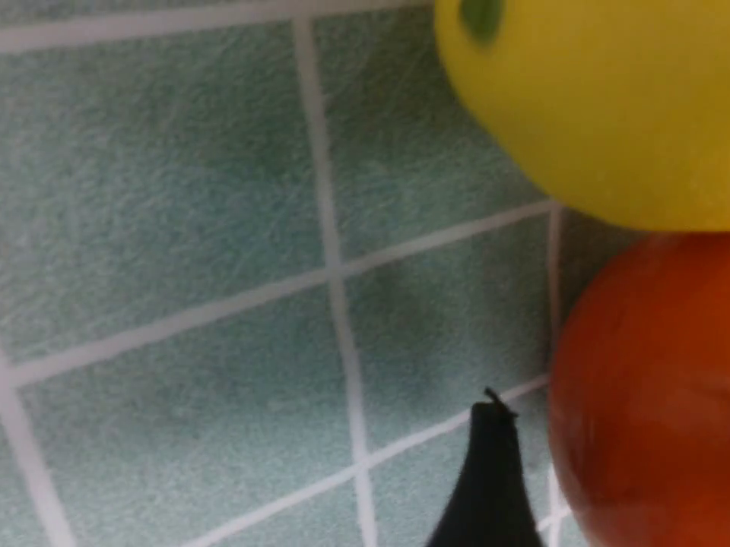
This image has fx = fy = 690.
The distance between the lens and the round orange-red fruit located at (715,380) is 0.088 metres.
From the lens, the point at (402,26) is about 0.102 metres away.
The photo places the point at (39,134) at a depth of 0.085 metres.
